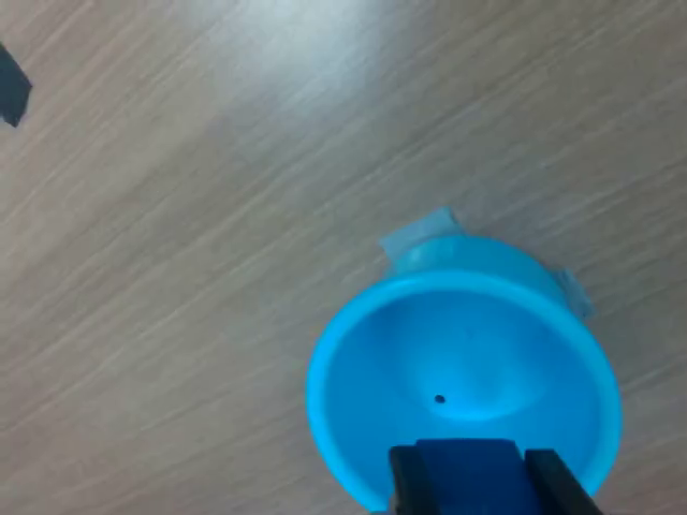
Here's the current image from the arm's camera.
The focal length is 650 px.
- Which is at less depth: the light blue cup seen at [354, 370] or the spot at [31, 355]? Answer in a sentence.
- Of the light blue cup seen at [354, 370] and the spot at [31, 355], the lower depth value goes to the light blue cup seen at [354, 370].
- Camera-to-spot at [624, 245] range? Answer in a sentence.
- The spot at [624, 245] is at a depth of 0.257 metres.
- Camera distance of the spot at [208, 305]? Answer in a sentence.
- The spot at [208, 305] is at a depth of 0.308 metres.
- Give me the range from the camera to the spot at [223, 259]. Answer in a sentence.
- The camera is separated from the spot at [223, 259] by 0.299 metres.
